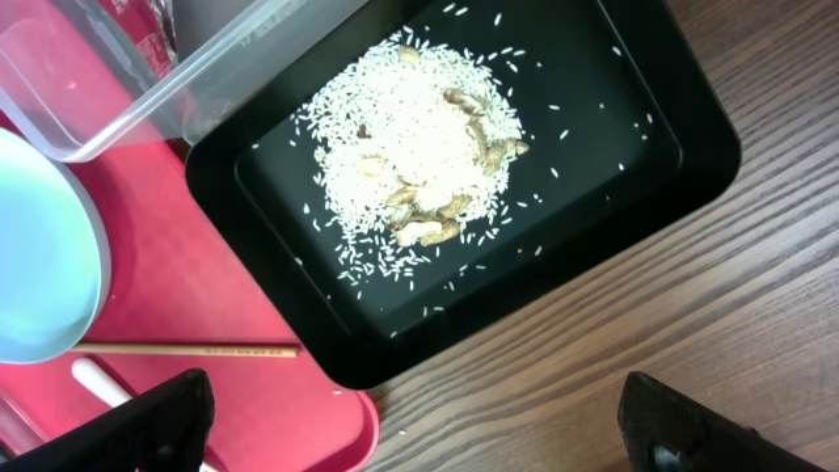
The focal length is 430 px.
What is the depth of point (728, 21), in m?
0.24
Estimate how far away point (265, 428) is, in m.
0.34
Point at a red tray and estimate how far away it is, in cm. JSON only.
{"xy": [295, 425], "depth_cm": 33.5}
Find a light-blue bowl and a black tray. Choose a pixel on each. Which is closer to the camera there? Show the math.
Light-blue bowl: at (54, 240), depth ≈ 31.6 cm
Black tray: at (633, 182), depth ≈ 26.0 cm
Depths: 26.0 < 31.6
Answer: black tray
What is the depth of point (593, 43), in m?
0.24
